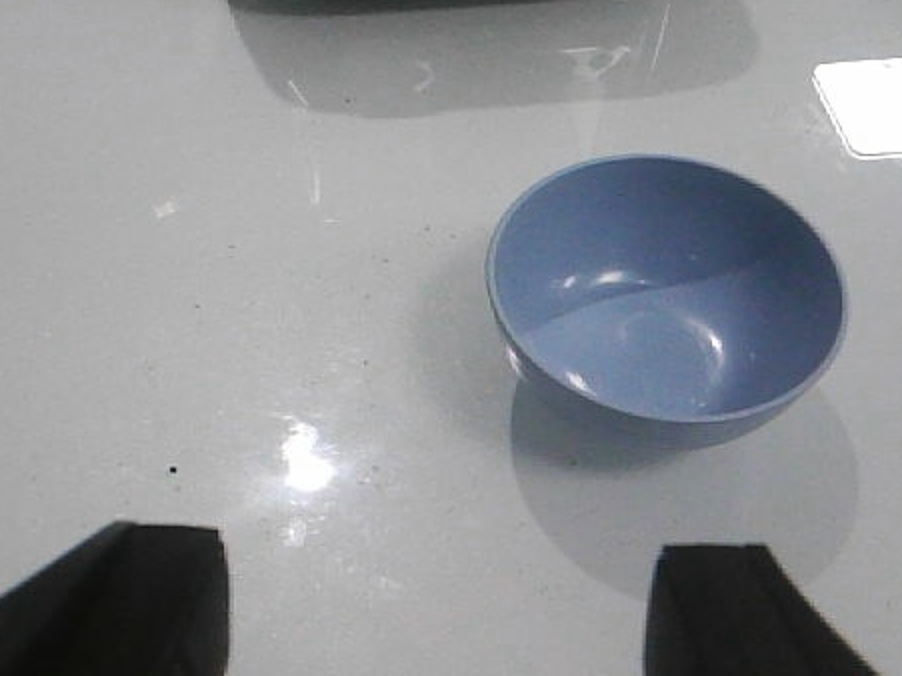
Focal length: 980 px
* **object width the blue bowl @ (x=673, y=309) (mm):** 133
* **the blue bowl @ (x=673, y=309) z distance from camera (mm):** 428
